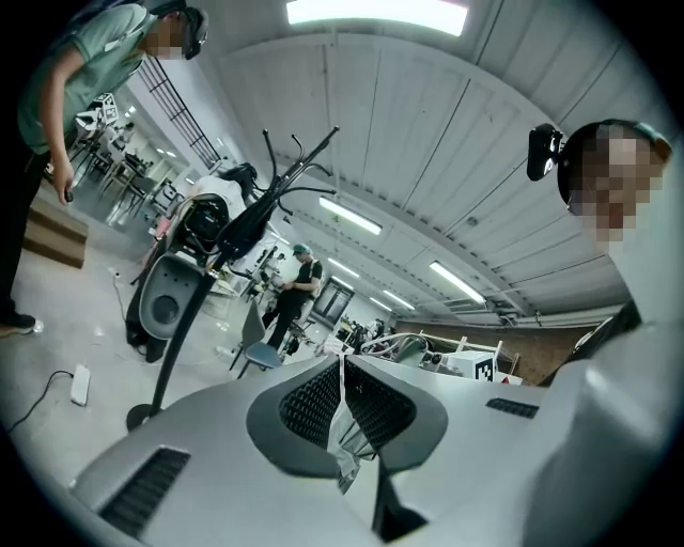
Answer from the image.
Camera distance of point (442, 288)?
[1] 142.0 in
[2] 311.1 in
[1] 142.0 in
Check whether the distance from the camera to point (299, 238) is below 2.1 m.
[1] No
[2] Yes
[1] No
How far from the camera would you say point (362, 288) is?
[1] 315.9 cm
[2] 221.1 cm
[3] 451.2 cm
[3] 451.2 cm
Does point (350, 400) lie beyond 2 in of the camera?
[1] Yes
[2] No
[1] Yes
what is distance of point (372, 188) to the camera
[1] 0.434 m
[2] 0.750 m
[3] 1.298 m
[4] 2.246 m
[4] 2.246 m
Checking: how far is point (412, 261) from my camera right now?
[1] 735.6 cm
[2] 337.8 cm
[2] 337.8 cm
